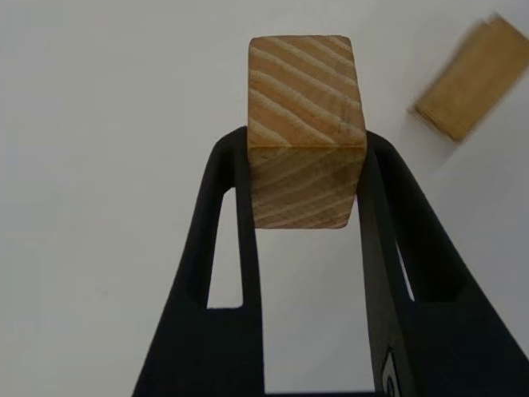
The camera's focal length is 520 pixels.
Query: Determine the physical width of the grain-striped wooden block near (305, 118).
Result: 26 mm
